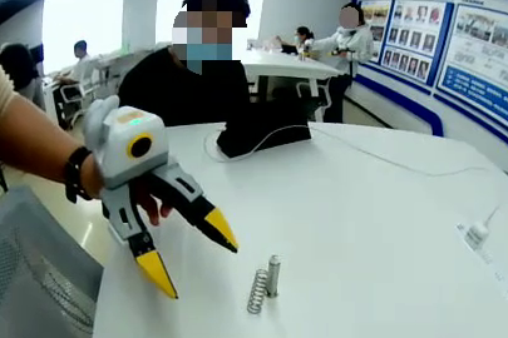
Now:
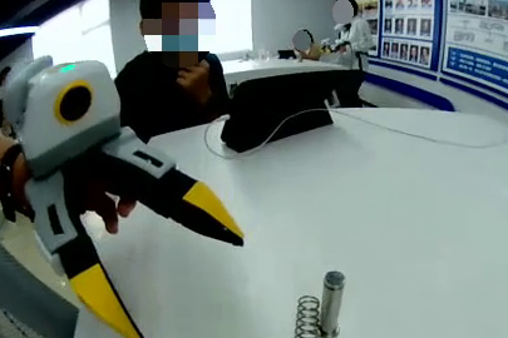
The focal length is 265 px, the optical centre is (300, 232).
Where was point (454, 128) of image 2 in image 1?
[419, 154]
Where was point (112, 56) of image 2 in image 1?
[120, 26]
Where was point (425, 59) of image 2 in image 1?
[423, 73]
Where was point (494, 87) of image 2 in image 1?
[484, 110]
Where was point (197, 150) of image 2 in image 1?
[197, 153]
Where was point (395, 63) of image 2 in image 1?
[393, 72]
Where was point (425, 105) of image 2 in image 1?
[414, 118]
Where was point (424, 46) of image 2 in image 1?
[424, 61]
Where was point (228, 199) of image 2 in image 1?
[219, 197]
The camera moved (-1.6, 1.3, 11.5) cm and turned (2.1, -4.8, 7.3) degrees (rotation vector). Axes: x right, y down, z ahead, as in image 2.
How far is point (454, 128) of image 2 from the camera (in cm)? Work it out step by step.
Same point in image 1: (419, 154)
Lens distortion: too large to triangulate
Depth by eye ≈ 56.0 cm
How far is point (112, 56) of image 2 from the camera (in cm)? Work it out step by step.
Same point in image 1: (120, 26)
Lens distortion: too large to triangulate
Depth by eye ≈ 263.8 cm
